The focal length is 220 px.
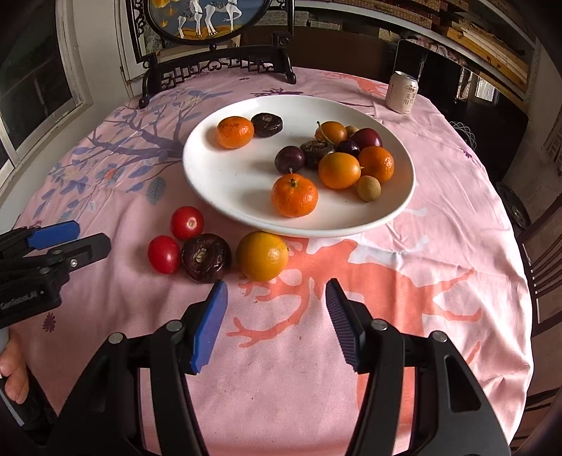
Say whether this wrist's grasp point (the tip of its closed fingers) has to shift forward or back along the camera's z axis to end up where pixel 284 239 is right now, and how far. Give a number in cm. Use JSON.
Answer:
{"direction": "forward", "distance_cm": 5.1}

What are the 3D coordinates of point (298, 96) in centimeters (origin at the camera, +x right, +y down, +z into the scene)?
(3.1, -20.3, 28.6)

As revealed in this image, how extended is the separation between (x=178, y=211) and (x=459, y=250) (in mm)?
278

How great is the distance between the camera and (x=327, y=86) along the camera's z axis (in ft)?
1.379

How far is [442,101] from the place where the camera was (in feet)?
5.131

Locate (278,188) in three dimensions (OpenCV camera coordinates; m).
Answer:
(0.000, -0.033, 0.171)

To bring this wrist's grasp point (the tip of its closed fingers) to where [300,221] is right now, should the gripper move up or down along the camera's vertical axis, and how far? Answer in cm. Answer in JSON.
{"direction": "up", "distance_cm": 4.3}

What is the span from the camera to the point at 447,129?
33.3 centimetres

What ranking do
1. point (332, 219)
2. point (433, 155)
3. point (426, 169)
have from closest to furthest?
point (332, 219)
point (426, 169)
point (433, 155)

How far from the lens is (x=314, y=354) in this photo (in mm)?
129

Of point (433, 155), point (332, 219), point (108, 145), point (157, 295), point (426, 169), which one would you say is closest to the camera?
point (157, 295)

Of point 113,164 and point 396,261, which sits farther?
point 113,164

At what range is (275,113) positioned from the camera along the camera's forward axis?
0.933 feet

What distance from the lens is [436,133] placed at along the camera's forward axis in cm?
31.1

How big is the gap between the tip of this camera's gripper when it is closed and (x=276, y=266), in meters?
0.020

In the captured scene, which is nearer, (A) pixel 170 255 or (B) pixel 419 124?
(A) pixel 170 255

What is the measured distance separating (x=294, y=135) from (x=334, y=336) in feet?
0.774

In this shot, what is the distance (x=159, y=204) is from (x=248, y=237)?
0.123m

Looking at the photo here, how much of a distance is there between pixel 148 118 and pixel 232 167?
0.294 meters

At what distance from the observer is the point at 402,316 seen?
140mm

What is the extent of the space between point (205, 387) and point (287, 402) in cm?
5.6

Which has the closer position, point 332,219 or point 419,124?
point 332,219

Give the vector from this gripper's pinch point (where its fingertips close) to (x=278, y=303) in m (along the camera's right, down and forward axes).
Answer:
(-0.001, 0.018, 0.022)

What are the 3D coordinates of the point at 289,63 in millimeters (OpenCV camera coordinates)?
(27, -402, 411)

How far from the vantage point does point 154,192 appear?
8.40 inches

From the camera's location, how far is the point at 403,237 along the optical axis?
0.182 meters

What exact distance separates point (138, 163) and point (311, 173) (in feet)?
0.762
